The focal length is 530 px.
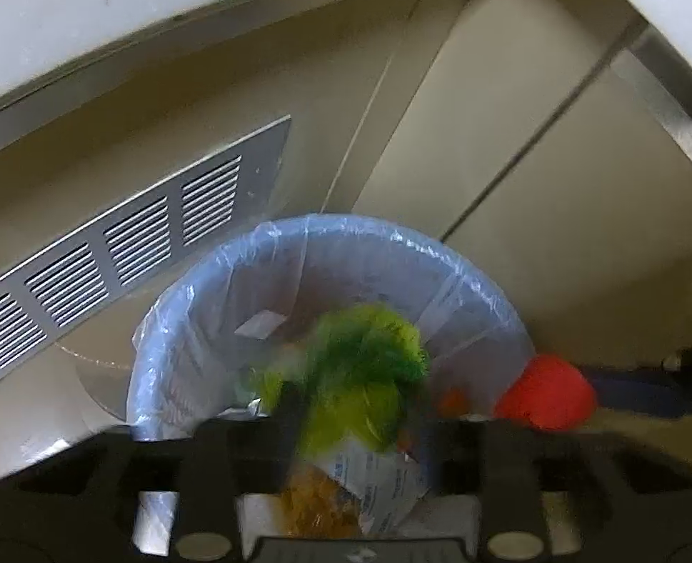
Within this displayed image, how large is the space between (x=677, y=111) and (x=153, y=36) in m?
0.197

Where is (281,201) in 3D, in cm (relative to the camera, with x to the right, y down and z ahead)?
(-3.7, -4.6, 30.1)

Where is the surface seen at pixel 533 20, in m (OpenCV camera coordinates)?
(0.086, -0.120, 0.214)

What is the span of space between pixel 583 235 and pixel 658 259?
0.045 metres

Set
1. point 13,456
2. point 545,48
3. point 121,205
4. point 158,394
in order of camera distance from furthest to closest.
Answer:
point 13,456, point 158,394, point 545,48, point 121,205

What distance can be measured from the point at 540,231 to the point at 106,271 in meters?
0.228

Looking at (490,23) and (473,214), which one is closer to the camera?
(490,23)

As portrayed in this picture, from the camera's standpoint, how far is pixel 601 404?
186 millimetres

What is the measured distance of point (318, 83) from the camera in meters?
0.217

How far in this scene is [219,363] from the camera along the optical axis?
363mm

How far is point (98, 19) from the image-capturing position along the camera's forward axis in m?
0.083

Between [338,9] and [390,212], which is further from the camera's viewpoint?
[390,212]

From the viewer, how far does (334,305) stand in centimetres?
39.4

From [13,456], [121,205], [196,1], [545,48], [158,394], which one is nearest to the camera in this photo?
[196,1]

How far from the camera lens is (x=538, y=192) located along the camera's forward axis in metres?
0.273

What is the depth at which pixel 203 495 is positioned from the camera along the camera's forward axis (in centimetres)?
7.5

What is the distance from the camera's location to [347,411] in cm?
15.3

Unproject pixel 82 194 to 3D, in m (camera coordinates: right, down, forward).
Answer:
(-0.093, -0.030, 0.169)

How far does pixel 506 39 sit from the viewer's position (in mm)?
232

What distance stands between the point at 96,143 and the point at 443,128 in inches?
8.18

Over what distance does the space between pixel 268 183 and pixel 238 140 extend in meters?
0.056

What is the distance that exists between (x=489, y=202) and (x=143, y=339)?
213 mm

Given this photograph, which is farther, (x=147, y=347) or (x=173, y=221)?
(x=147, y=347)
